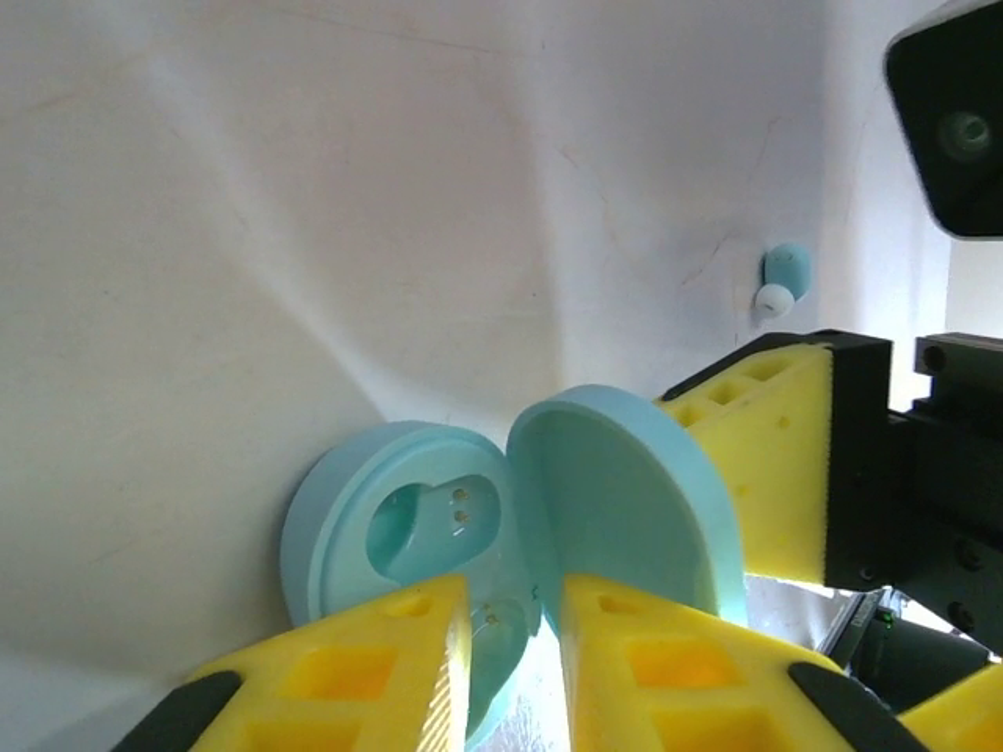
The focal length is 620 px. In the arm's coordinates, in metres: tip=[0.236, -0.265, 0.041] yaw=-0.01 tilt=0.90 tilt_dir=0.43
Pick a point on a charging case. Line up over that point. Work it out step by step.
Charging case: at (408, 525)
Where the gripper would land: (472, 588)
Error right in the image: about -0.009 m
Error up in the image: about 0.012 m
Image right, in the arm's axes = (cos(yaw), sin(yaw)) = (cos(-0.01), sin(-0.01)) = (1.000, -0.010)
Image up, in the arm's axes = (-sin(yaw), cos(yaw)) = (0.010, 1.000)
Move = error right * image right + error up * image up = -0.009 * (1.000, -0.010) + 0.012 * (0.010, 1.000) = (-0.009, 0.012) m
Target = tip + move = (0.236, -0.265) + (-0.009, 0.012) = (0.227, -0.253) m
Distance to move = sqrt((-0.009)^2 + 0.012^2) = 0.015 m
Lined up before the move (within 0.02 m)? 0.015 < 0.02, so yes
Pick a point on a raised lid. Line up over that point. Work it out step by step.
Raised lid: at (627, 502)
Where the gripper would land: (472, 588)
Error right in the image: about 0.010 m
Error up in the image: about 0.016 m
Image right, in the arm's axes = (cos(yaw), sin(yaw)) = (cos(-0.01), sin(-0.01)) = (1.000, -0.010)
Image up, in the arm's axes = (-sin(yaw), cos(yaw)) = (0.010, 1.000)
Move = error right * image right + error up * image up = 0.010 * (1.000, -0.010) + 0.016 * (0.010, 1.000) = (0.010, 0.016) m
Target = tip + move = (0.236, -0.265) + (0.010, 0.016) = (0.246, -0.249) m
Distance to move = sqrt(0.010^2 + 0.016^2) = 0.019 m
Lined up before the move (within 0.02 m)? 0.019 < 0.02, so yes
